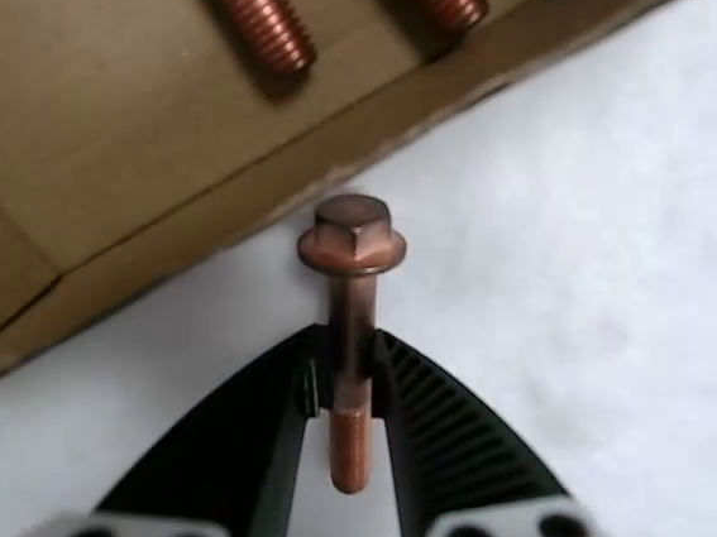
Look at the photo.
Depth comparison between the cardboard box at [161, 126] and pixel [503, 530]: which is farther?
the cardboard box at [161, 126]

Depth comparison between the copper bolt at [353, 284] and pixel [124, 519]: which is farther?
the copper bolt at [353, 284]

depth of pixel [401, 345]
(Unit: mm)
about 122 mm

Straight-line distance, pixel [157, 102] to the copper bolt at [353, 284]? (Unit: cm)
about 5.0 cm

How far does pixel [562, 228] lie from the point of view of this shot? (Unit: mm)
about 116 mm

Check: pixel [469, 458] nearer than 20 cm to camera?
yes

